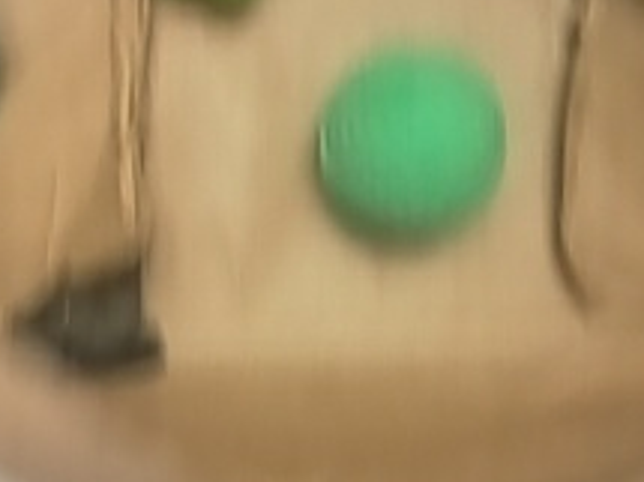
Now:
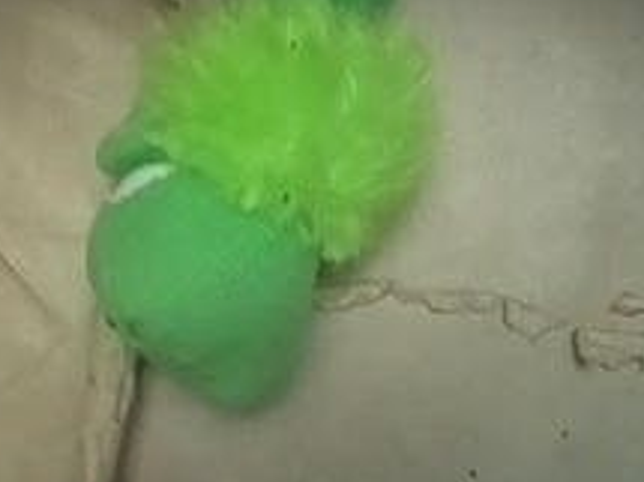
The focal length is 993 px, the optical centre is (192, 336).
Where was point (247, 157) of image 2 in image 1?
out of view
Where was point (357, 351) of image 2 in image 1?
out of view
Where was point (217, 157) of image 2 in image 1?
out of view
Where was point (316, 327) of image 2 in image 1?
out of view
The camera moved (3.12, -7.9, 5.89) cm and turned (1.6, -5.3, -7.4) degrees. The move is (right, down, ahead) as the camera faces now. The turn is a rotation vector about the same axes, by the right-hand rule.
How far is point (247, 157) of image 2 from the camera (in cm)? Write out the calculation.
Match in image 1: out of view, so can't triangulate
Depth ~ 14.1 cm
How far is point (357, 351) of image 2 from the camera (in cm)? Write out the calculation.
Match in image 1: out of view, so can't triangulate
Depth ~ 17.5 cm
